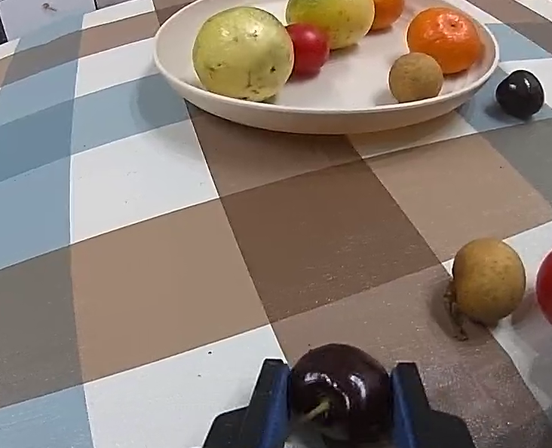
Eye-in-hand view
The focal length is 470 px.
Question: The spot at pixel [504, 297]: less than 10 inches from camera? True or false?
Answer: true

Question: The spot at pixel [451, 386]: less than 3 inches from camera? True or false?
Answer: false

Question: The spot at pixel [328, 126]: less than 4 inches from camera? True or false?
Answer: false

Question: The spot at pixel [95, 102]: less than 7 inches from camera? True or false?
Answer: false

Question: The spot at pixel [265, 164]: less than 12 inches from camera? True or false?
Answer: true

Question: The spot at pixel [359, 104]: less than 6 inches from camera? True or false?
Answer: false

